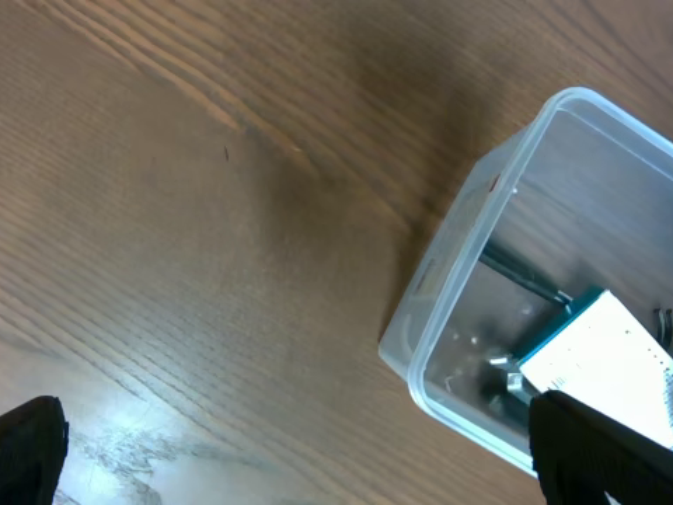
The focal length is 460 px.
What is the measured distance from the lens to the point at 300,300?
0.999 ft

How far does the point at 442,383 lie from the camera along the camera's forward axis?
1.049ft

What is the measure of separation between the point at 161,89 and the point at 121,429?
22.2 cm

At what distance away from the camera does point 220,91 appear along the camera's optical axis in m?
0.304

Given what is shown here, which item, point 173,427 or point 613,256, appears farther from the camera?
point 613,256

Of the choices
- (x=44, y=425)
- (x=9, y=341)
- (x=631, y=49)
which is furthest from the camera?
(x=631, y=49)

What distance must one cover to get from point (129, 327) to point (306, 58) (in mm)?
217

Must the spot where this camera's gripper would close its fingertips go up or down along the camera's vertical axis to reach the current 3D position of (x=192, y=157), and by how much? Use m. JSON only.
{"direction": "up", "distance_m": 0.097}

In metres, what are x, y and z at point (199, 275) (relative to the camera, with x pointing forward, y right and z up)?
(0.293, -0.089, -0.015)

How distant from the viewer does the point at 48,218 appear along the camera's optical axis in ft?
0.909

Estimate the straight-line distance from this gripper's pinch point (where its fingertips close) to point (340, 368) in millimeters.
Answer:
216

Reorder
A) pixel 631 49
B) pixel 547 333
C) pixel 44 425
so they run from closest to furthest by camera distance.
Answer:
pixel 44 425, pixel 547 333, pixel 631 49

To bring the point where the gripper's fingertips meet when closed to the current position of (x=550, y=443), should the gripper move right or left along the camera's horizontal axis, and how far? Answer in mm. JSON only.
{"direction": "right", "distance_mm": 47}

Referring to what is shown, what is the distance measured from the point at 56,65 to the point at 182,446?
0.850 ft

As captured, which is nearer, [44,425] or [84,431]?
[44,425]

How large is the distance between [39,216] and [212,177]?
0.362 ft

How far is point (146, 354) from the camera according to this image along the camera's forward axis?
28.3cm

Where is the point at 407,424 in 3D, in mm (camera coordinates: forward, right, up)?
(313, 48, -117)

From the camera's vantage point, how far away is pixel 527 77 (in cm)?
35.0

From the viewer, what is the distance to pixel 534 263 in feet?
1.114

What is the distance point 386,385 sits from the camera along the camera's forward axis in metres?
0.312

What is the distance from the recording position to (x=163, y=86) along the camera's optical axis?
0.973 feet

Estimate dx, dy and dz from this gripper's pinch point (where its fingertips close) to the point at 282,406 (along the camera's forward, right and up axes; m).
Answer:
(0.202, -0.030, -0.067)

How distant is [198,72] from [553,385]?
1.024ft

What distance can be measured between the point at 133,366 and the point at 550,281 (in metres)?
0.295

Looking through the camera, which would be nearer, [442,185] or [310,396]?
[310,396]

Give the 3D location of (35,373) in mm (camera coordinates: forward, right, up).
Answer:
(269, -186, -75)
